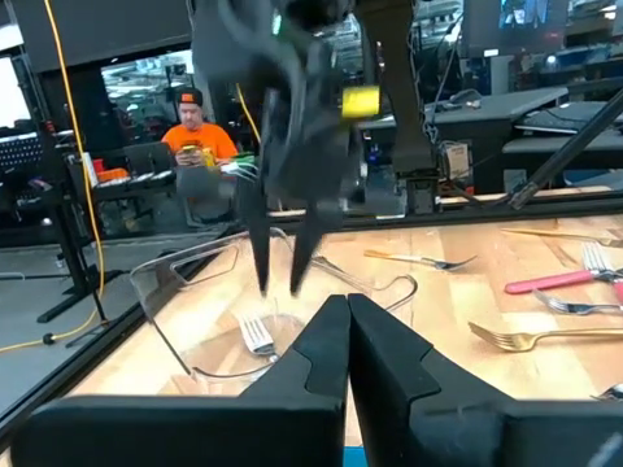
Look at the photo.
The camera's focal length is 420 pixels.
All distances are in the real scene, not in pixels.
(1) What is the direct line distance between the spot at pixel (130,230) and the spot at pixel (618,36)?
Solution: 4.23 metres
(2) I need the actual distance from the spot at pixel (589,47) to the spot at pixel (151,206), not the on-screen one.
Solution: 3.74 metres
(3) Range to the spot at pixel (39,358)?
Solution: 2.20 metres
(4) in the picture how much farther away the spot at pixel (151,206) is than the spot at pixel (330,247)
Solution: 2.97 metres
(5) Please tell me the depth of the spot at pixel (618,36) as seen from the camera.
Solution: 3.15 metres
(6) The spot at pixel (130,230) closer than 8.7 metres to the lens? Reply YES or NO.
Solution: YES
